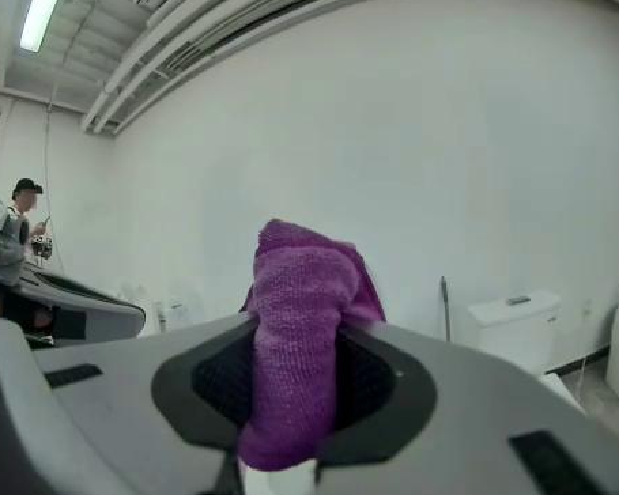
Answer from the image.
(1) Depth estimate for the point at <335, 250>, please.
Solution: Close to 0.099 m.
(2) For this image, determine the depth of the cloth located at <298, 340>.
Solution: I'd estimate 0.080 m.
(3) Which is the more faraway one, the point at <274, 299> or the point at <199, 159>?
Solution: I'd go with the point at <199, 159>.
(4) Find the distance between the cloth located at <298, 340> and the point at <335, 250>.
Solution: approx 0.043 m
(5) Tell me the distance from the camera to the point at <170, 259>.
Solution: Roughly 1.611 m.
